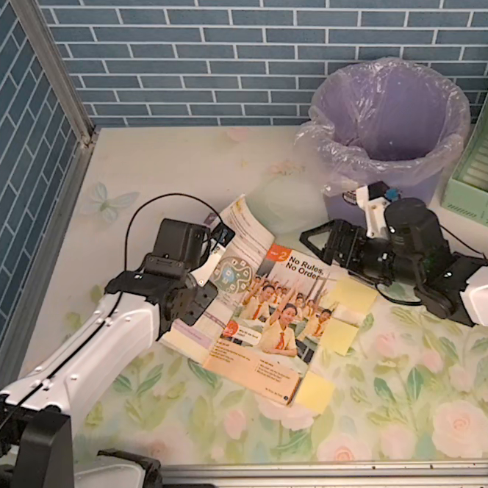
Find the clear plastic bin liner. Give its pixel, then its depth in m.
(375, 120), 1.023 m
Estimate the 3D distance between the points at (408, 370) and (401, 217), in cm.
32.7
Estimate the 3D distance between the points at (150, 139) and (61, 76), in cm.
22.1
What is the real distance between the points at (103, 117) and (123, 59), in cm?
18.8
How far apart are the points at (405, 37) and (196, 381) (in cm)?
74.2
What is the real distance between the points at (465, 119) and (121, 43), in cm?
69.5
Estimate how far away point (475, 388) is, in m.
0.869
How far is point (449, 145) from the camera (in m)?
0.828
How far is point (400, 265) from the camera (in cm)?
73.8
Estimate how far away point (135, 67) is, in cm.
113.6
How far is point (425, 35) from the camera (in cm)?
107.9
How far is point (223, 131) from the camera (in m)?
1.238
